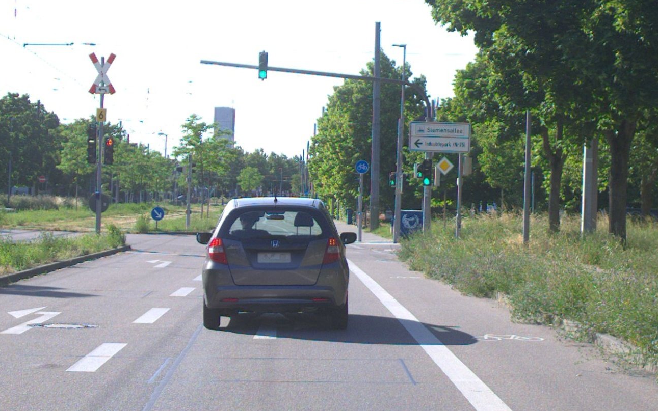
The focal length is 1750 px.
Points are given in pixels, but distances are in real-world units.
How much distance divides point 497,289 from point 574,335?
950 centimetres

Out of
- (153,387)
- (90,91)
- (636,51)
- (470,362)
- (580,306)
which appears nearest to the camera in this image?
(153,387)

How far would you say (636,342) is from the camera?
1523cm

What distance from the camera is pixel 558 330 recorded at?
2046 centimetres

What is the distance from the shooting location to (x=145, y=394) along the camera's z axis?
43.6ft

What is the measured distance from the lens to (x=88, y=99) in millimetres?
52145

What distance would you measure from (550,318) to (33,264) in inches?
577

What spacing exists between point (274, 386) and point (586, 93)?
2369cm

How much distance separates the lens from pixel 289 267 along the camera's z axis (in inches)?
748

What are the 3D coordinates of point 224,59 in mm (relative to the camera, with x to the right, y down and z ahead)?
(-3187, -4403, 52925)

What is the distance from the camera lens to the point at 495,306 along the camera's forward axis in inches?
997

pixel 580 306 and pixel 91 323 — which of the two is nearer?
pixel 580 306

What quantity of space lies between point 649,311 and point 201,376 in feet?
13.2

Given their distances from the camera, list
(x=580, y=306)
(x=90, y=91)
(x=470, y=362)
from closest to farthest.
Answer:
1. (x=470, y=362)
2. (x=580, y=306)
3. (x=90, y=91)

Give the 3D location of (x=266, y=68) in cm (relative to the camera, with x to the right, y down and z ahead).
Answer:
(-191, -415, 5312)

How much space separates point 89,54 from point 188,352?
3572cm

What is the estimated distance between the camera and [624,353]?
56.6 ft

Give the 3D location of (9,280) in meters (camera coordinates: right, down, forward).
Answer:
(-5.22, 1.22, 28.52)

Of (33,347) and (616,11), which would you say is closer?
(33,347)

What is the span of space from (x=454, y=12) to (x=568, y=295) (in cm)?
2668

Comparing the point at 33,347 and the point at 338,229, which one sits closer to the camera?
the point at 33,347

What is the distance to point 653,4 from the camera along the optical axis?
3104 cm

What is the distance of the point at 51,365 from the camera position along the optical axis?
604 inches
